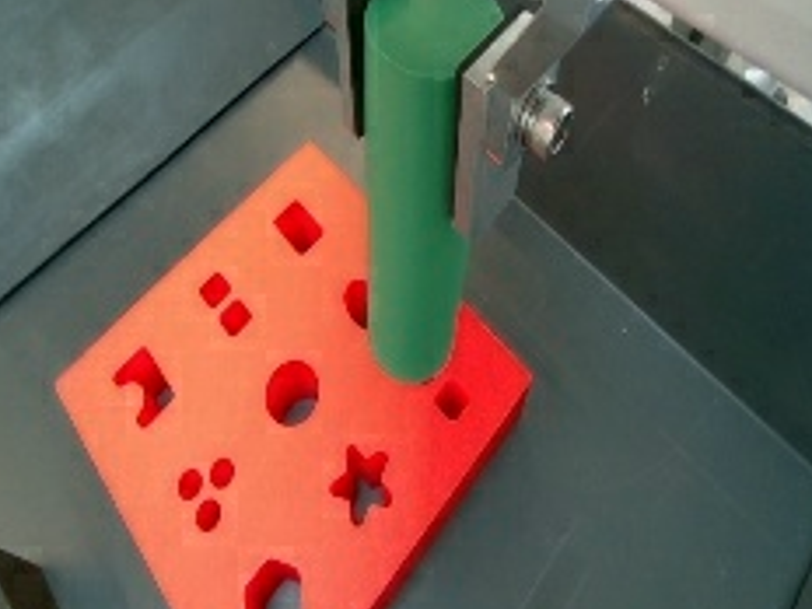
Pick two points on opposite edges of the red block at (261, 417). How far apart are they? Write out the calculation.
Actual size ≈ 22.9 cm
Opposite edges: (145, 294), (405, 569)
Apparent size = sqrt((405 - 145)^2 + (569 - 294)^2) = 378 px
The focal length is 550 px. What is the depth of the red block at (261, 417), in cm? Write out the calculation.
Distance = focal length * actual size / apparent size = 550 * 22.9 / 378 = 33.3 cm
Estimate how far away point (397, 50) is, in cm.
11.4
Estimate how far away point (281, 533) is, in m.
0.32
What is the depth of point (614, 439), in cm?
38.5
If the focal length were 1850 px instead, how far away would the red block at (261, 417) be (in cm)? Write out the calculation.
Distance = focal length * actual size / apparent size = 1850 * 22.9 / 378 = 112.1 cm
